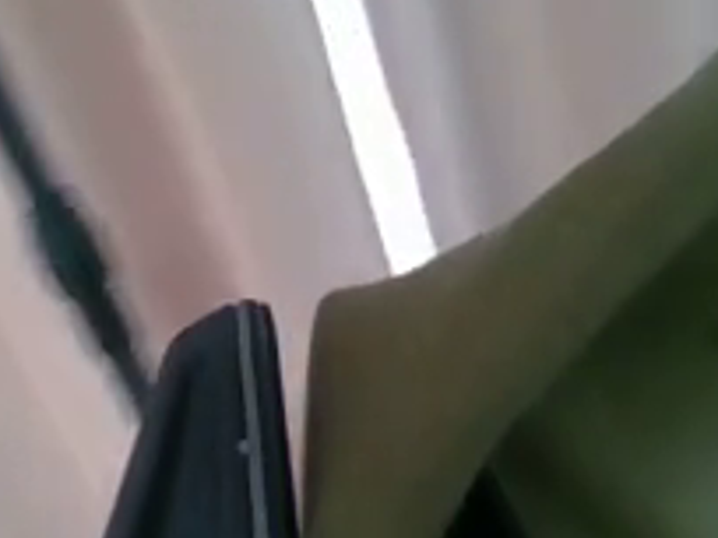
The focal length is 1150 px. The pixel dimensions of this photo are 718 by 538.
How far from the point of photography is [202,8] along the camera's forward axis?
2.234 feet

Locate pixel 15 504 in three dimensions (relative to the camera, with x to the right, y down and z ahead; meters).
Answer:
(-0.283, 0.192, 0.909)

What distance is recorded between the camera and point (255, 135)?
733 mm

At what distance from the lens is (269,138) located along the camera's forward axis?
0.729m

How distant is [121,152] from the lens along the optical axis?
74.2 centimetres

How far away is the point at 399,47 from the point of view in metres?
0.670

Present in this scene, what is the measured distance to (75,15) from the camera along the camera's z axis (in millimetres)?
681

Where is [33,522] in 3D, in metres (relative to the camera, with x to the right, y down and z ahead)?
(-0.275, 0.212, 0.931)

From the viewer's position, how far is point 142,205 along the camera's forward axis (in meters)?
0.770

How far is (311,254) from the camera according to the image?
2.585ft

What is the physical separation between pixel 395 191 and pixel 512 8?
0.410 ft

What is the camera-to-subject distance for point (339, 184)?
73.7 centimetres

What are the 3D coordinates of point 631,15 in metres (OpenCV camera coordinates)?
(0.156, -0.148, 0.730)
